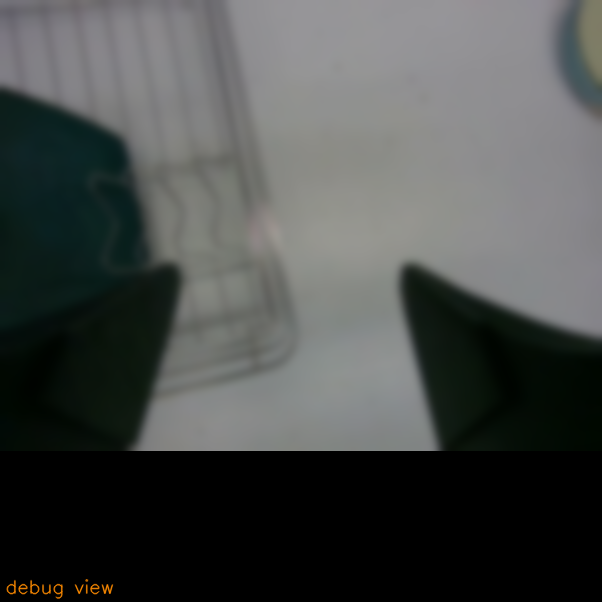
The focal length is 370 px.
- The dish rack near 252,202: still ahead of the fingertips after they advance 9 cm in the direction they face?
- Yes.
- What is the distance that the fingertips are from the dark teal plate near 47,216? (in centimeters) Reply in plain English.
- approx 23.3 cm
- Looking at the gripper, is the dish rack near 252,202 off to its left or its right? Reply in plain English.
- left
